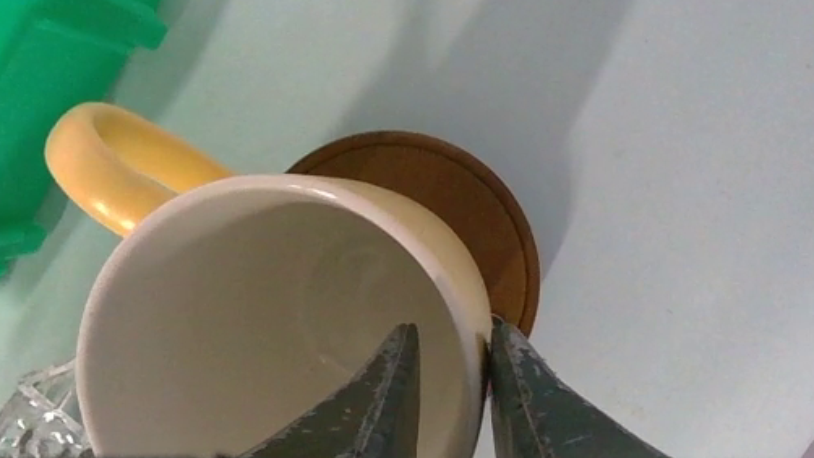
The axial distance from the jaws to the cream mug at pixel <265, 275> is 3 cm.
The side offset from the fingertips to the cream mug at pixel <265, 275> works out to 5 cm left.
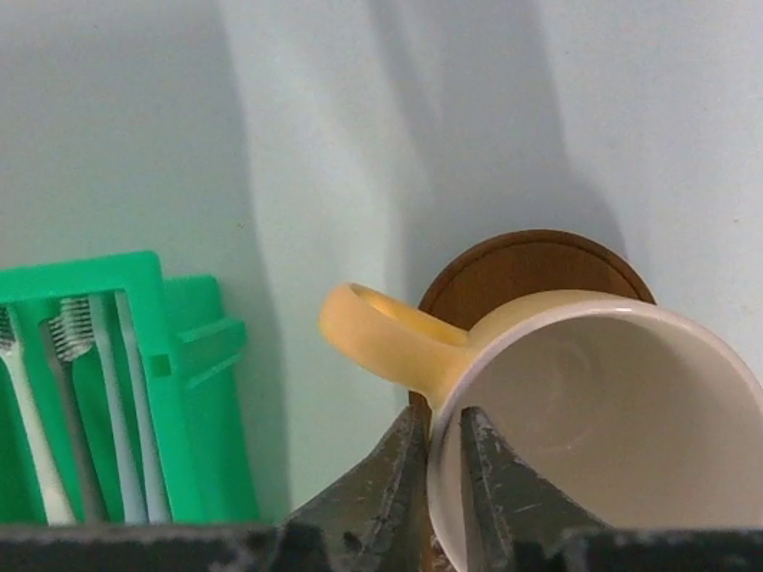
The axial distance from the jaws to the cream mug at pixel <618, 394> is 3 cm.
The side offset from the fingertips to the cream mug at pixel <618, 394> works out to 5 cm right.
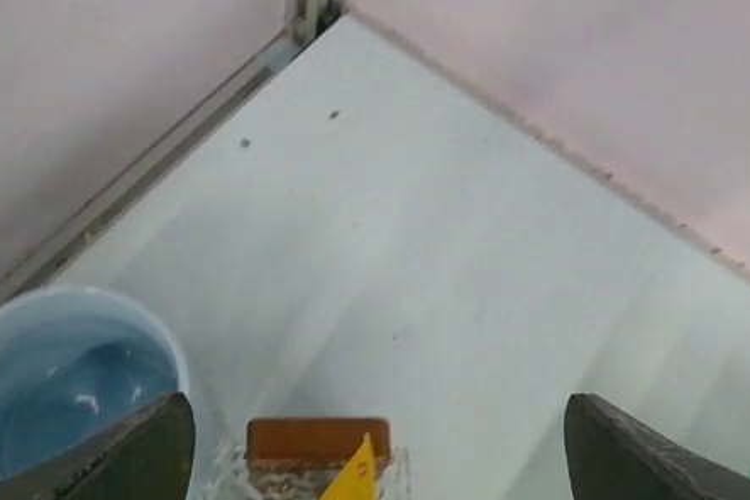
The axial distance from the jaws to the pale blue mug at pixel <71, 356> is 13 cm.
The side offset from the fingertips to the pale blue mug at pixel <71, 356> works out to 15 cm left.
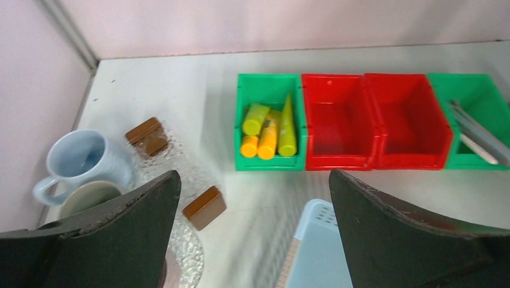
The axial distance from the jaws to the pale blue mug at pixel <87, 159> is 20 cm.
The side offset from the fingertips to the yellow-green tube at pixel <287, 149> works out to 5 cm right.
